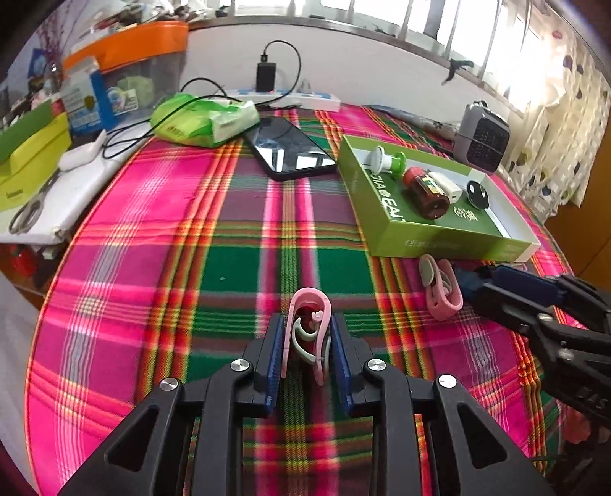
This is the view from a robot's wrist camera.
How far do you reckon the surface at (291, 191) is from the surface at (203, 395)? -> 7.0 inches or so.
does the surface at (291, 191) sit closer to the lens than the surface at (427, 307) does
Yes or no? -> No
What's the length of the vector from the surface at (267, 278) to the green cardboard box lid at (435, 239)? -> roughly 4.9 inches
